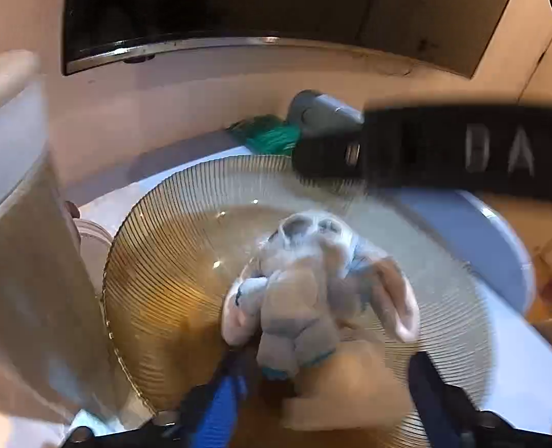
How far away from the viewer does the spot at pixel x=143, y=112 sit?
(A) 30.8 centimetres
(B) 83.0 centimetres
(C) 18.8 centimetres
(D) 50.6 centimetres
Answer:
A
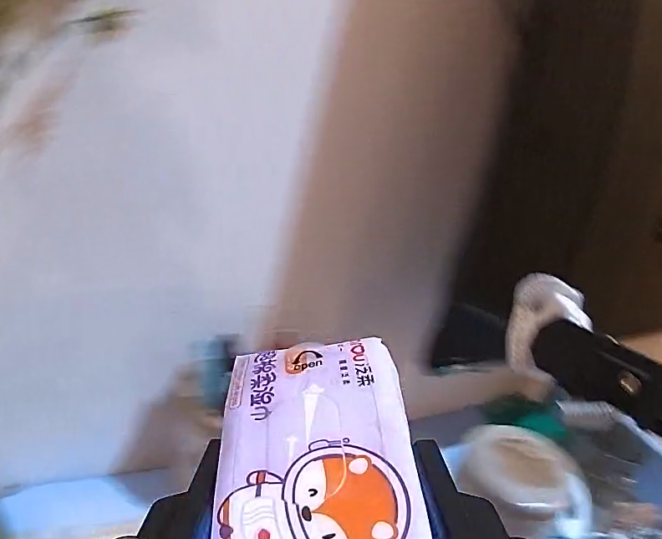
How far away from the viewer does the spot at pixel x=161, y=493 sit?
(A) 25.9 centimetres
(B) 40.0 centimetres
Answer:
B
